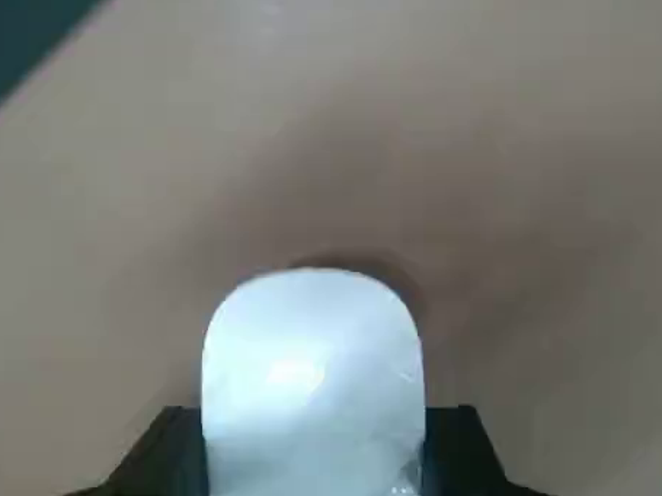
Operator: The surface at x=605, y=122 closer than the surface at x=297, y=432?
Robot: No
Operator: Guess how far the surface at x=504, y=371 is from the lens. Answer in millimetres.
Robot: About 177 millimeters
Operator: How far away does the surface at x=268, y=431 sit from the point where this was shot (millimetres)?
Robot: About 134 millimeters
